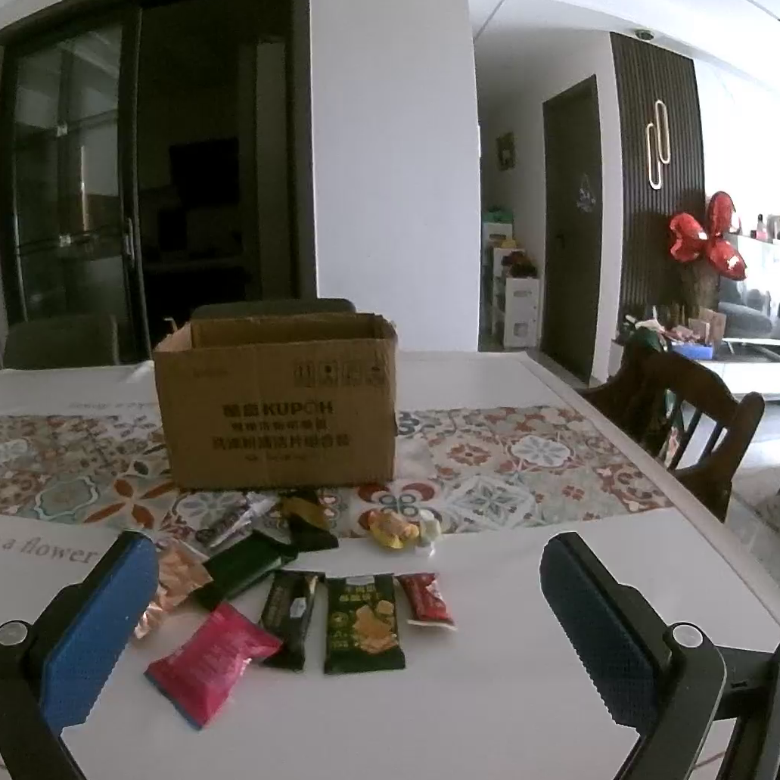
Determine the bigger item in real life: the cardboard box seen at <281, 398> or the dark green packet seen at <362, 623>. the cardboard box
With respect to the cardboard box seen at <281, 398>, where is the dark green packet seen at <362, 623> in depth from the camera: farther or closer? closer
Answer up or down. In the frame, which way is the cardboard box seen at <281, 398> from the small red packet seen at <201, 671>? up
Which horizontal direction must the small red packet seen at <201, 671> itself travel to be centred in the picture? right
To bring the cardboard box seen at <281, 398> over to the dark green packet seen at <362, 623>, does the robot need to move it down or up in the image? down
